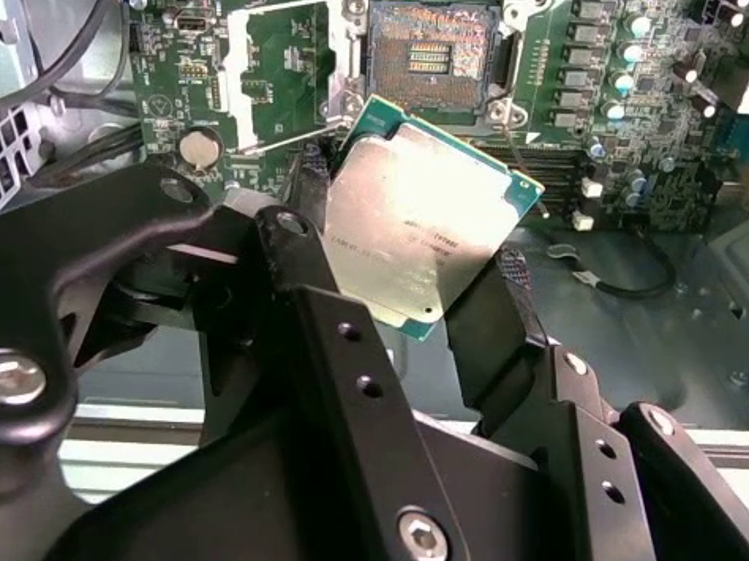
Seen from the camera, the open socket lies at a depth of twenty-nine centimetres.
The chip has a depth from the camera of fourteen centimetres.
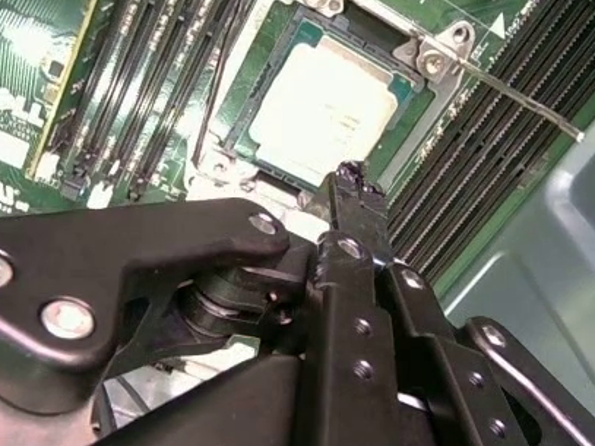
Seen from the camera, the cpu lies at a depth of twenty centimetres.
